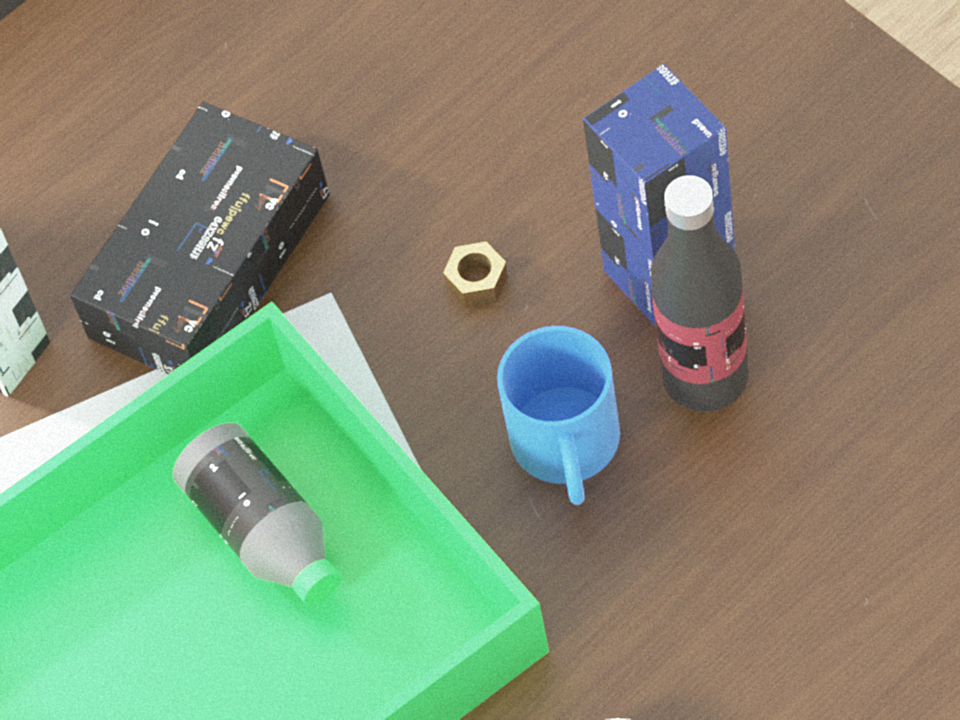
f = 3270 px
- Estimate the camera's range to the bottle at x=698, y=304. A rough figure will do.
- 2.1 metres from the camera.
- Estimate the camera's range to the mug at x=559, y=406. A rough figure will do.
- 2.3 metres from the camera.
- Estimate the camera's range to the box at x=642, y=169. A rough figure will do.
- 2.1 metres from the camera.
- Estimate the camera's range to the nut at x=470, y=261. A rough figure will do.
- 2.3 metres from the camera.
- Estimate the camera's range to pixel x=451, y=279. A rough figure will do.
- 2.3 metres from the camera.
